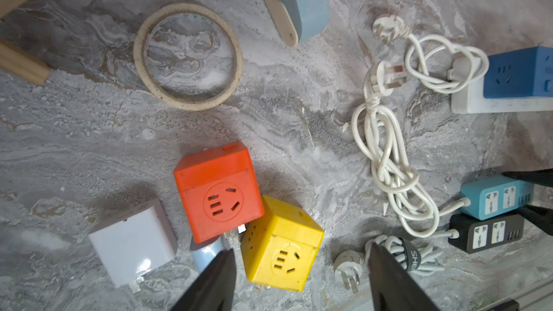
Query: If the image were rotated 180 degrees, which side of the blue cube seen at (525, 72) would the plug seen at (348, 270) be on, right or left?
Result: right
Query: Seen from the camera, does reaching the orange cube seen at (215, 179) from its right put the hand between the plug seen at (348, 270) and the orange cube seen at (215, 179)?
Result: yes
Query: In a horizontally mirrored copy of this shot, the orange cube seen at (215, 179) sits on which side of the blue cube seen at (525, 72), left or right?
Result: right
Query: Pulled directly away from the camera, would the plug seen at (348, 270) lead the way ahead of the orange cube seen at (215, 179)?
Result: yes
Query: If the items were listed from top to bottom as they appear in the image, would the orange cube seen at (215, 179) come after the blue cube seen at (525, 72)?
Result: yes
